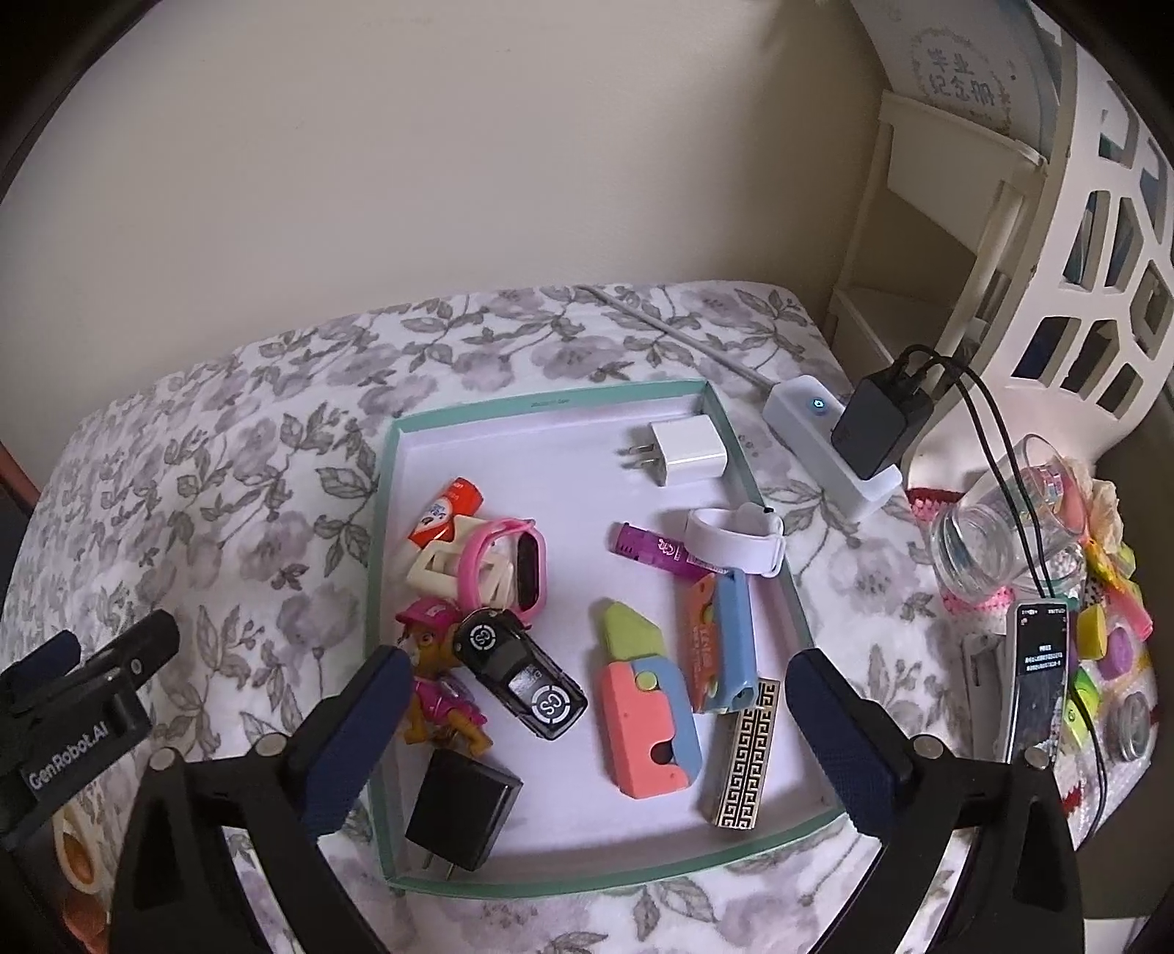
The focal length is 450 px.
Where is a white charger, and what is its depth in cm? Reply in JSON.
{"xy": [690, 450], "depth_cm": 27.7}
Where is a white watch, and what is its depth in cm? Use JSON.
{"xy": [737, 539], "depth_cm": 22.3}
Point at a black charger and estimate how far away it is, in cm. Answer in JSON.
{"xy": [459, 812], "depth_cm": 16.8}
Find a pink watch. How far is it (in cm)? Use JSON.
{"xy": [513, 565], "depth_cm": 24.8}
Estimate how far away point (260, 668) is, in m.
0.229
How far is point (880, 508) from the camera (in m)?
0.287
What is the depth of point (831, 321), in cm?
48.4
